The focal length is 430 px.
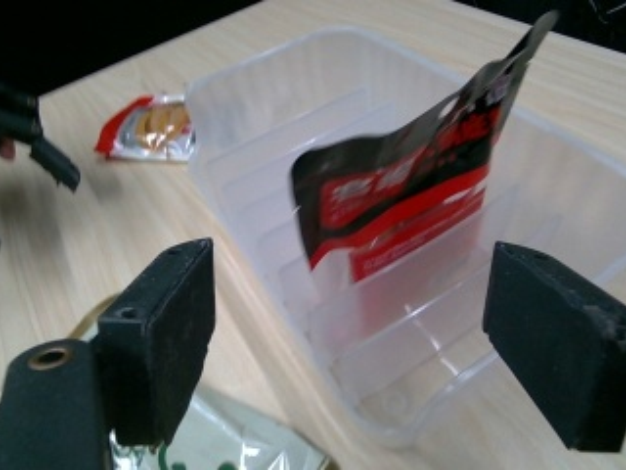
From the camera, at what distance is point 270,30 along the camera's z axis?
0.52m

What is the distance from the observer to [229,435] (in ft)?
0.67

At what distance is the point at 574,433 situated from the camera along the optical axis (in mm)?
70

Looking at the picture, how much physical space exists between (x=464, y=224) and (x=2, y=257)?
334 mm

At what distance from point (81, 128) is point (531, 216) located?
420 millimetres

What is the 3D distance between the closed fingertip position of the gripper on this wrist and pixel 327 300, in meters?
0.08

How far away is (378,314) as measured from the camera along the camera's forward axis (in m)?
0.21

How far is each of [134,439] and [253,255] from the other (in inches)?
6.27

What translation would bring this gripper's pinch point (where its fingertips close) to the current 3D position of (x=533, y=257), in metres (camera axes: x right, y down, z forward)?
(0.038, -0.002, -0.024)

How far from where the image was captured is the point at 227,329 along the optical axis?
25.5cm

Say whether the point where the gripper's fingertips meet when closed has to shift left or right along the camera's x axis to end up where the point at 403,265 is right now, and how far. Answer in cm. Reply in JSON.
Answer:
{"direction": "right", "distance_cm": 3.5}

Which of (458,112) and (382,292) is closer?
(458,112)

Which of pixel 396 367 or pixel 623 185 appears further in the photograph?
pixel 396 367

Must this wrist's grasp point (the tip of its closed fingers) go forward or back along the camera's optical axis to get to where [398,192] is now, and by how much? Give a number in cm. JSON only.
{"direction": "forward", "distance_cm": 6.0}

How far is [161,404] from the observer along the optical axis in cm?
6.8

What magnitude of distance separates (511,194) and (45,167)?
1.025ft

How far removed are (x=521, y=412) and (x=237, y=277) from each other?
177 mm

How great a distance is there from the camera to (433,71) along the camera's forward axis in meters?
0.24

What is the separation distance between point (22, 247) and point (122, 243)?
86mm

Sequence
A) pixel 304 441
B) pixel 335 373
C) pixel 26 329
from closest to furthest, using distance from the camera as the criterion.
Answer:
pixel 335 373, pixel 304 441, pixel 26 329

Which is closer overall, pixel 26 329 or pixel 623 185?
pixel 623 185

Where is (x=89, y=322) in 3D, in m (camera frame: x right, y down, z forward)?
(-0.135, 0.053, 0.254)

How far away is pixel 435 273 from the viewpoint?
221mm

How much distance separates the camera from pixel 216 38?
0.53 m

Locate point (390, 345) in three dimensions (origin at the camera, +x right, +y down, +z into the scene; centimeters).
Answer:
(3.4, 4.8, 18.6)

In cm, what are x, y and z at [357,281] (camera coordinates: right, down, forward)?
(2.0, 2.1, 19.1)

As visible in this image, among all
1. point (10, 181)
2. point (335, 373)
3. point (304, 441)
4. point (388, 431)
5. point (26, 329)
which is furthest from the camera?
point (10, 181)
